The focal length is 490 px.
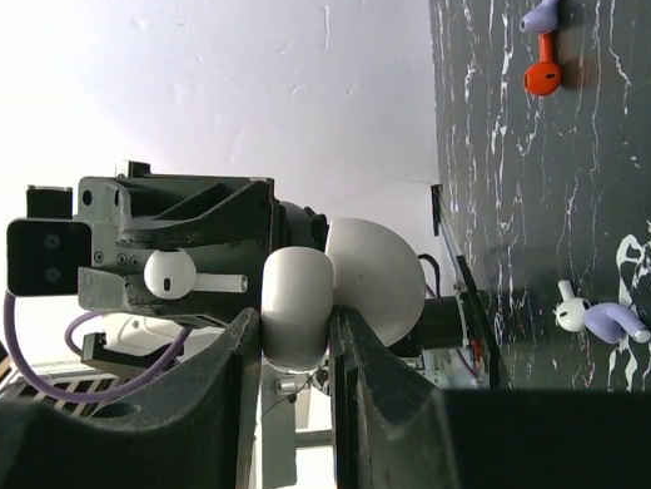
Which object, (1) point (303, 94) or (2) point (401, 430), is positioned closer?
(2) point (401, 430)

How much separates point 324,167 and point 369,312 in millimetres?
675

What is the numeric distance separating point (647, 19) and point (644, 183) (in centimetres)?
5.3

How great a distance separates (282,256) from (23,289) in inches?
7.69

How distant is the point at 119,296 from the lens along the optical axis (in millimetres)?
225

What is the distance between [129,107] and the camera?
2.560 feet

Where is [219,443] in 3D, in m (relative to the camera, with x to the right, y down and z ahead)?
(-0.016, 0.030, 0.074)

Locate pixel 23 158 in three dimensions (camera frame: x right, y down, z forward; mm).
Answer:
(-514, -145, 833)

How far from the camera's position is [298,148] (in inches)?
31.30

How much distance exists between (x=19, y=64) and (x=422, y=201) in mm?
669

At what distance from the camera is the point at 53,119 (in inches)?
31.43

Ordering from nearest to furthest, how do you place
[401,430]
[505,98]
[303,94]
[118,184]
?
[401,430] < [118,184] < [505,98] < [303,94]

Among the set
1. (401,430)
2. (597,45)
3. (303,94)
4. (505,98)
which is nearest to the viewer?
(401,430)

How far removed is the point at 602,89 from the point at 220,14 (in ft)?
2.076

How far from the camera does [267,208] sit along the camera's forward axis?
0.709ft

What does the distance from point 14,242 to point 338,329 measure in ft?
0.713

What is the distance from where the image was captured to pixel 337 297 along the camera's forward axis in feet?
0.480

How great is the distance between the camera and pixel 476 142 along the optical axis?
17.84 inches

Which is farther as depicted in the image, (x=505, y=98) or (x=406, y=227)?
(x=406, y=227)

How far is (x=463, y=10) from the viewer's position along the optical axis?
442mm

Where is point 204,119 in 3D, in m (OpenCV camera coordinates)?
(-0.191, -0.196, 0.783)

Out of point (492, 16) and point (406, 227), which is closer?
point (492, 16)

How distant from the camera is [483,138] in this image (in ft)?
1.380
